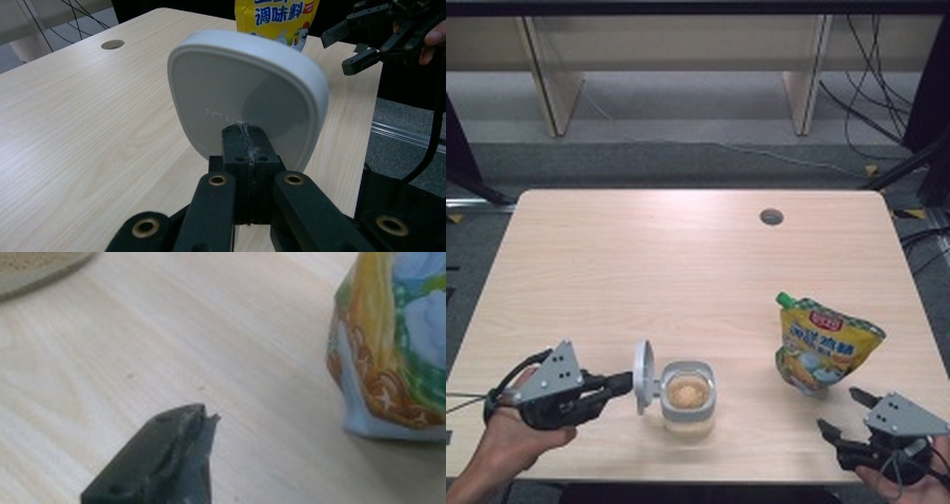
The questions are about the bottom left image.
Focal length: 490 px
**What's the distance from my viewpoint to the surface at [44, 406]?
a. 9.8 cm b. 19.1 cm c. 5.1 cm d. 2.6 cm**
b.

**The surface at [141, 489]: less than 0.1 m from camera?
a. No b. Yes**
b.

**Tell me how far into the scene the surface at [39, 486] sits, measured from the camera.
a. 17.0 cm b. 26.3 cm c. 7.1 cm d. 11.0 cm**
a.

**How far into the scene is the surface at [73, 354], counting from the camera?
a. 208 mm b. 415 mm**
a.

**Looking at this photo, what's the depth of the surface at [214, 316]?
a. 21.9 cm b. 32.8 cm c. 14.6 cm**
a.

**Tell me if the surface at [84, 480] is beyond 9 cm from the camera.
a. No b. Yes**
b.

